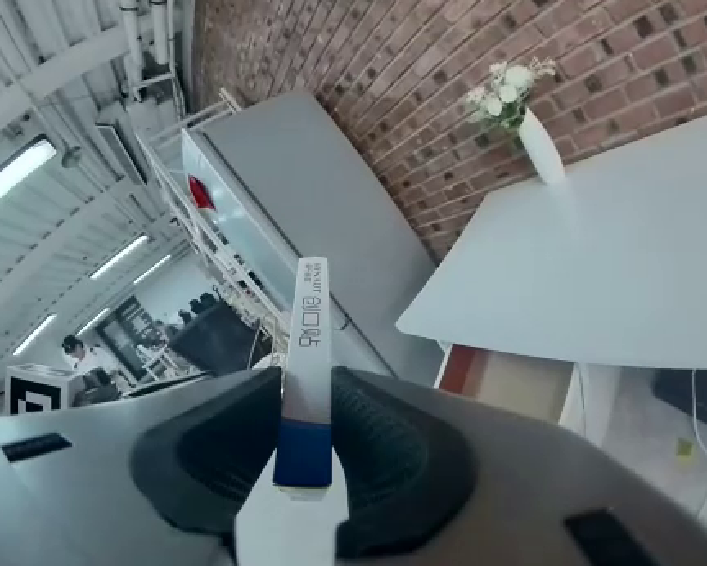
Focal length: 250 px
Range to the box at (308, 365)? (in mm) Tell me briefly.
In camera coordinates, the box at (308, 365) has a depth of 110 mm.

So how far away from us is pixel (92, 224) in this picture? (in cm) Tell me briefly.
The distance between the lens and pixel (92, 224) is 214.6 cm.

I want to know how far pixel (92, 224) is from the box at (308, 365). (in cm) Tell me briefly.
The actual distance between pixel (92, 224) and the box at (308, 365) is close to 405.1 cm.

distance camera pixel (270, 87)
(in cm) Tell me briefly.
Pixel (270, 87) is at a depth of 95.9 cm.

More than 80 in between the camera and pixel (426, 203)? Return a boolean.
false

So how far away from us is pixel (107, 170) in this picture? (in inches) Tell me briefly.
The camera sees pixel (107, 170) at a depth of 65.9 in.

